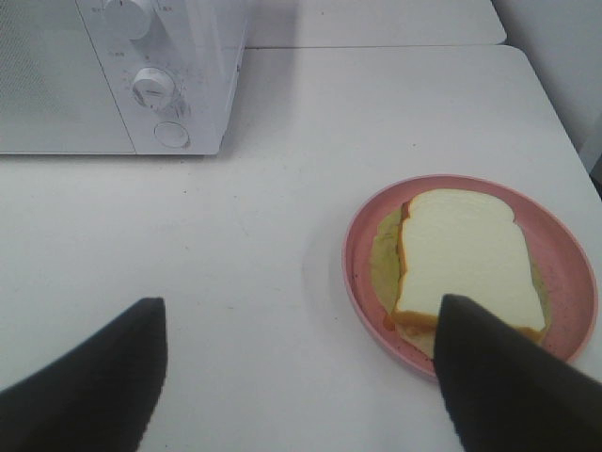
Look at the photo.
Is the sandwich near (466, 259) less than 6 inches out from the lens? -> no
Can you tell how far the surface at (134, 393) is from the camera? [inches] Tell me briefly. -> About 3.9 inches from the camera.
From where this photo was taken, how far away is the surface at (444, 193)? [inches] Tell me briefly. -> Approximately 16.6 inches.
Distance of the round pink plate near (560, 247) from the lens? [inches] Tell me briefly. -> Looks like 16.4 inches.
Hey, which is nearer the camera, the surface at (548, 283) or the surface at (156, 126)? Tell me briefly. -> The surface at (548, 283) is closer.
